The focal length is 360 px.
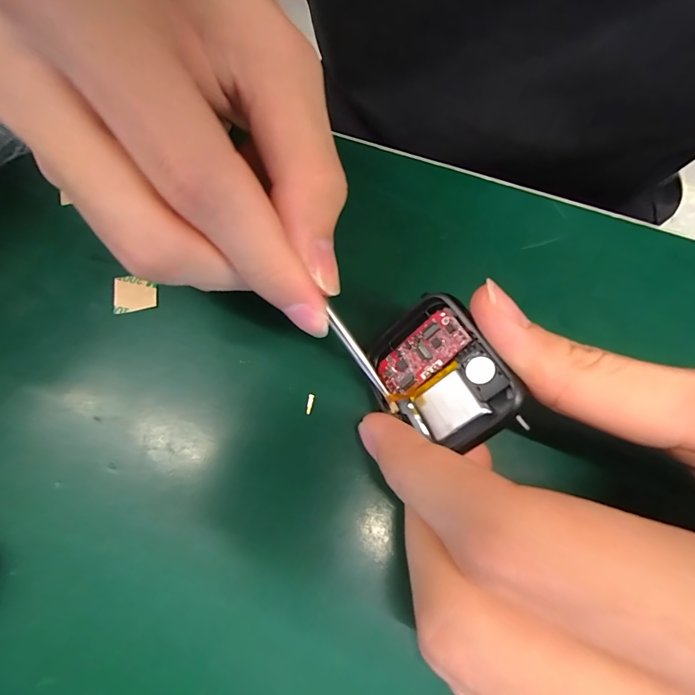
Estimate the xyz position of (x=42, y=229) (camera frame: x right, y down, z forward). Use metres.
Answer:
(-0.142, -0.055, 0.170)

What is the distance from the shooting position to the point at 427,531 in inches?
3.18

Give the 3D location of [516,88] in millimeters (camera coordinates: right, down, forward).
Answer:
(106, -163, 228)

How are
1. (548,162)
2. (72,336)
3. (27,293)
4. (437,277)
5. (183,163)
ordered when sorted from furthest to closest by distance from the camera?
1. (548,162)
2. (72,336)
3. (27,293)
4. (437,277)
5. (183,163)

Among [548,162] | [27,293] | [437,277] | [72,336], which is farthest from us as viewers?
[548,162]

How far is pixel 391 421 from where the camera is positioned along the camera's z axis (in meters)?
0.10

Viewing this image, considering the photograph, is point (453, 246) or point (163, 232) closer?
point (163, 232)

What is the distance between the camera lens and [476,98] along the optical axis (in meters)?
0.24

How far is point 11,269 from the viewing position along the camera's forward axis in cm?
16.4

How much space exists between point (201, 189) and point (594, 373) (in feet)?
0.32

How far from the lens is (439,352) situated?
10.7cm

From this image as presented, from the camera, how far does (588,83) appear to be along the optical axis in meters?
0.20

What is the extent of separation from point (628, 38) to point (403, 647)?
0.31m

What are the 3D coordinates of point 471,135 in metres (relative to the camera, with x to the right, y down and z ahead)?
(0.086, -0.146, 0.252)

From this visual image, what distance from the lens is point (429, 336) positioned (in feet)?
0.36

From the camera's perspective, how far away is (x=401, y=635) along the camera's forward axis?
15.7 cm

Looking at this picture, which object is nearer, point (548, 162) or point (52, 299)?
point (52, 299)

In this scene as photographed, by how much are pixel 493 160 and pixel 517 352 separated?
21.7 cm

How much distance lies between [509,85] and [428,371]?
225 mm

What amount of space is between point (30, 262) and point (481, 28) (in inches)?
11.10

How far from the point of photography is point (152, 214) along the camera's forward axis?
8.6cm

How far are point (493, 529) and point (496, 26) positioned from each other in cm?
28.0
